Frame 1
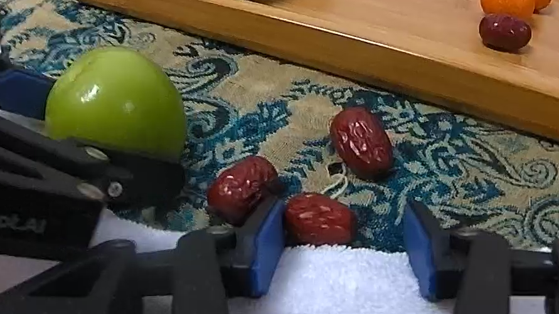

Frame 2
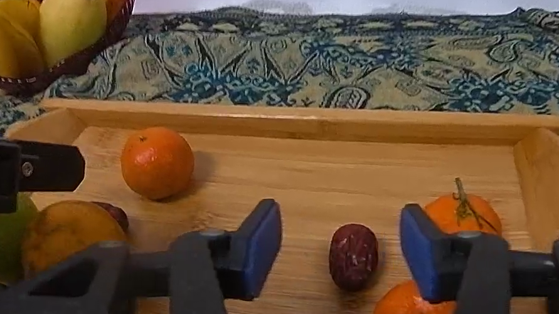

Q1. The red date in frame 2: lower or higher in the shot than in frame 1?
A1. Lower

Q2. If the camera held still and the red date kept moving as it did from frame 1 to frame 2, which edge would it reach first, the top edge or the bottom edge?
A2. The bottom edge

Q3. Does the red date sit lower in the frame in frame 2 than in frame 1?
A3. Yes

